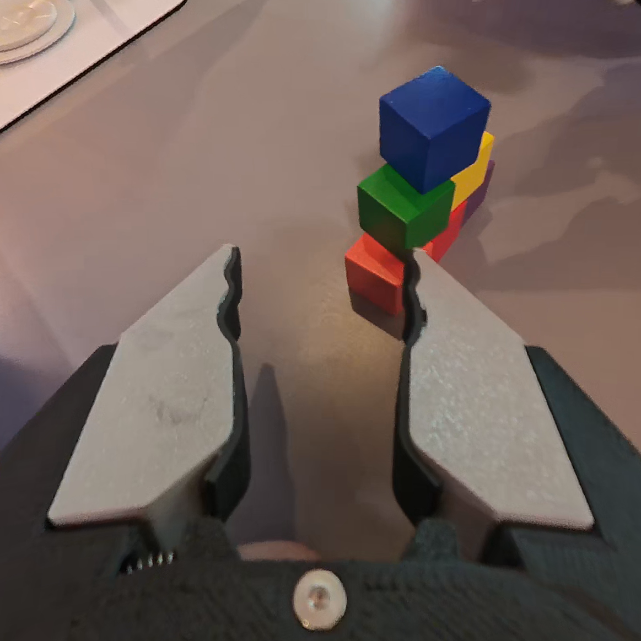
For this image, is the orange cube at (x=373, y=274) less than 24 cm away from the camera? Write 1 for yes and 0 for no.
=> 1
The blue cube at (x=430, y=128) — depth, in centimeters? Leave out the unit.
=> 12.9
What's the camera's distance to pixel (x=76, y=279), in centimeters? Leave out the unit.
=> 21.8
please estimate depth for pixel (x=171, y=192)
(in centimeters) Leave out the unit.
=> 23.5
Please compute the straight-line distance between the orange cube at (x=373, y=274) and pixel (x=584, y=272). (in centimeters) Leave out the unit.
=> 9.3
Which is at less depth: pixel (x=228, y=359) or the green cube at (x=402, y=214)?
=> pixel (x=228, y=359)
